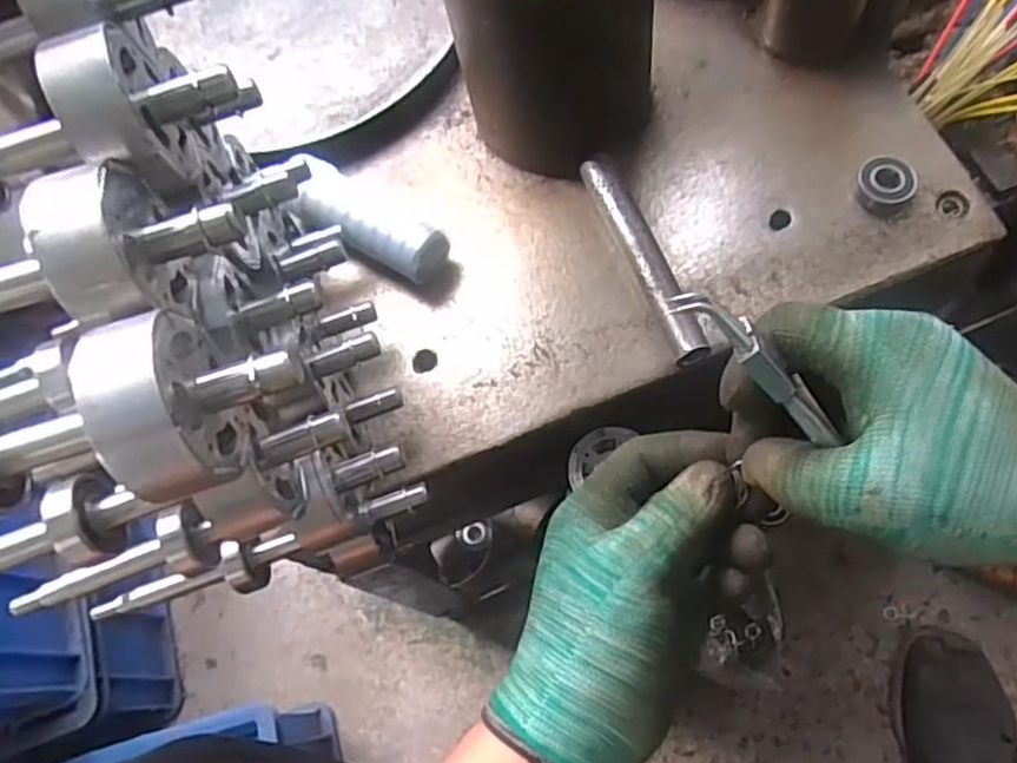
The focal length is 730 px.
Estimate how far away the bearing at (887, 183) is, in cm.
43.7
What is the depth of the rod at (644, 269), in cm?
41.9
